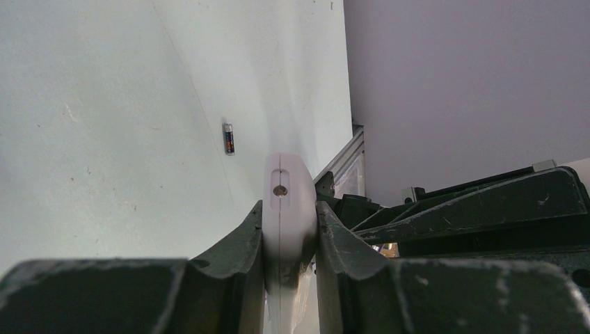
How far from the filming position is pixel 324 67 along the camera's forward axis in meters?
0.602

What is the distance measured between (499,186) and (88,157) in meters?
0.311

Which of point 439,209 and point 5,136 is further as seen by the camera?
point 5,136

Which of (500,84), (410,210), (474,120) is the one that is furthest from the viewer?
(474,120)

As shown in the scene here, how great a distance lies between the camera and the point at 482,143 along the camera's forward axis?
0.683 metres

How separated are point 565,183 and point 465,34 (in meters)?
0.576

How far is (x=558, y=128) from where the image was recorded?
59.4cm

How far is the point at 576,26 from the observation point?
1.674 feet

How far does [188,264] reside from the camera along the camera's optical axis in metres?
0.041

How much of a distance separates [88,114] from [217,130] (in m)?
0.152

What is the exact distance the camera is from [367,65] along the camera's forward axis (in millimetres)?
726

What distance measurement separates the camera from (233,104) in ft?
1.332

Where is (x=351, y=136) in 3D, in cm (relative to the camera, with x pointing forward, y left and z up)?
(78.0, -14.2, 8.2)

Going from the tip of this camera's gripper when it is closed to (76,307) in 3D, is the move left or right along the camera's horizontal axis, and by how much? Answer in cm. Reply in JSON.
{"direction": "left", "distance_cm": 2.1}

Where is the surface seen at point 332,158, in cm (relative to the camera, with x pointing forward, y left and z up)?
(70.6, -8.4, 2.1)

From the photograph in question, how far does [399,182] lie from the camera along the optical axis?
848 millimetres

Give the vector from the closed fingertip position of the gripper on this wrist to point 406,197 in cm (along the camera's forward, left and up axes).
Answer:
(6.6, -8.0, -0.3)

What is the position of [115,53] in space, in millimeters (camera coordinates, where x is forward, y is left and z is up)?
(271, 166, 104)

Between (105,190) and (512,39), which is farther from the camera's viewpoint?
(512,39)

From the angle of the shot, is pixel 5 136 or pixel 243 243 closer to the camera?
pixel 243 243

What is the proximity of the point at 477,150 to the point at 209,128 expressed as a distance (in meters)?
0.621

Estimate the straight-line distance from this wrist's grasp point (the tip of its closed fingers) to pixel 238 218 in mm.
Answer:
321

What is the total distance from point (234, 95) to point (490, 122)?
22.30 inches

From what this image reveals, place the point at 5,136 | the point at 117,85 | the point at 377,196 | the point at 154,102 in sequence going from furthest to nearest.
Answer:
the point at 377,196, the point at 154,102, the point at 117,85, the point at 5,136

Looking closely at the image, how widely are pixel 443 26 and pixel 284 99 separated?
0.377 meters

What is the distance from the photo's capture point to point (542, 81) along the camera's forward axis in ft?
1.873

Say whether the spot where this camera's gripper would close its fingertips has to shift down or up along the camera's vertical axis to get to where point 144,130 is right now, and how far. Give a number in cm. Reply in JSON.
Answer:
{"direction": "up", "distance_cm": 5.7}
